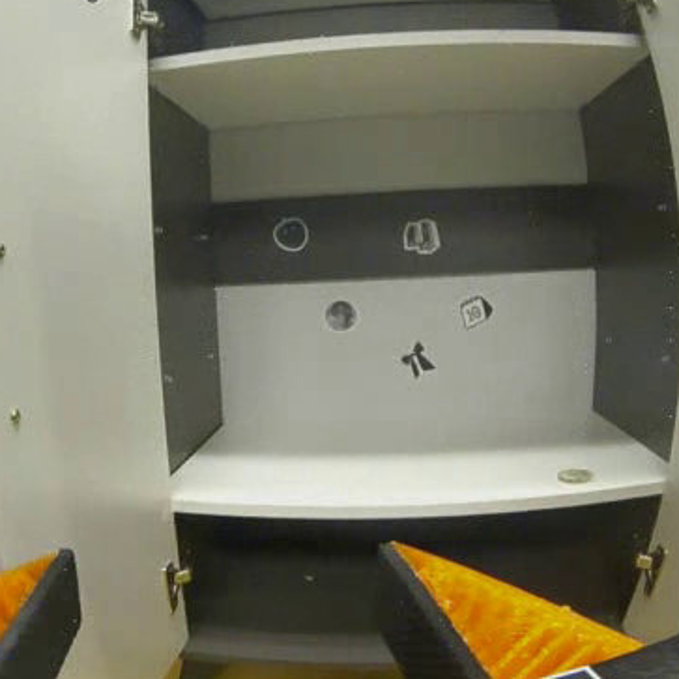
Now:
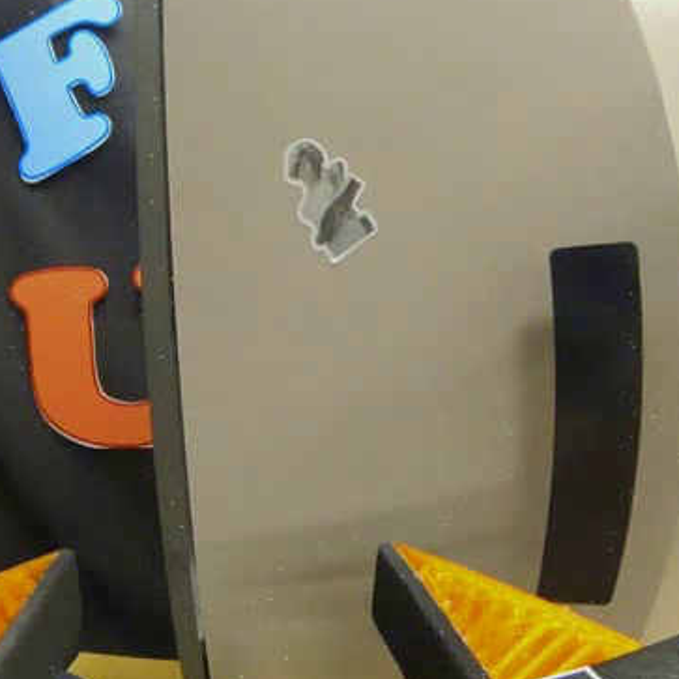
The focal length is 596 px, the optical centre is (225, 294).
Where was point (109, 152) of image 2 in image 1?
hidden
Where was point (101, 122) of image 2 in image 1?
hidden
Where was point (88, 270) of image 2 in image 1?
hidden
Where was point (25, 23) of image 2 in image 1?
hidden
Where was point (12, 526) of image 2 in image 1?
hidden
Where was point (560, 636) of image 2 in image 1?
on the gripper
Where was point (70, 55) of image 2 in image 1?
hidden
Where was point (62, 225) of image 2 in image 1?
hidden
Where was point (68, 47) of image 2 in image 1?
hidden
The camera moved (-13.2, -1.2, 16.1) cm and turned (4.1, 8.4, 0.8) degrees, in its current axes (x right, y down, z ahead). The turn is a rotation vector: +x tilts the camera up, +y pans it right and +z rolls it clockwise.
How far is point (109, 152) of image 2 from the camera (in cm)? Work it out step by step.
In image 1: hidden, so can't triangulate
Estimated depth: about 88.4 cm
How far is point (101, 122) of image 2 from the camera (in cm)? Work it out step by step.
In image 1: hidden, so can't triangulate
Estimated depth: about 88.0 cm
